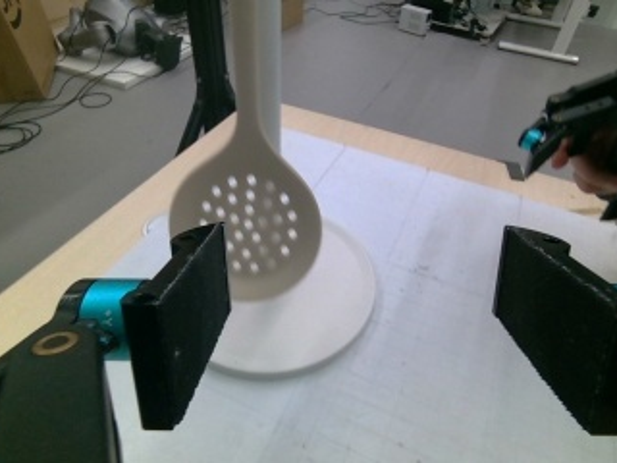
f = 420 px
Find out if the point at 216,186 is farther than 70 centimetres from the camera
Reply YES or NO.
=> NO.
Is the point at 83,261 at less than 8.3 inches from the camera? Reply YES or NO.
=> NO.
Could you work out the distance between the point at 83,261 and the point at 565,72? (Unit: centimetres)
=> 290.7
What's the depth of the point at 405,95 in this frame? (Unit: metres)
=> 2.155
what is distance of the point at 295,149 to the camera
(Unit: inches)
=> 23.9
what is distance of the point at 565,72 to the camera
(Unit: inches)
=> 97.9
